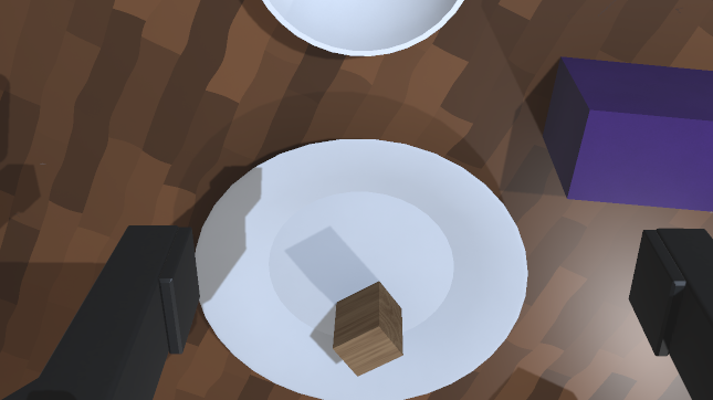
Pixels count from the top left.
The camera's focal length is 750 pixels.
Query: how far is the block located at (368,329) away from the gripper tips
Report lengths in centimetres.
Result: It measures 34.5 centimetres.
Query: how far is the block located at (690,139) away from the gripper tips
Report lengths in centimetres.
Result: It measures 28.4 centimetres.
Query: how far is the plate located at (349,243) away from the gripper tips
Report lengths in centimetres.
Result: It measures 35.7 centimetres.
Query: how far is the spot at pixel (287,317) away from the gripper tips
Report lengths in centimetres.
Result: It measures 40.1 centimetres.
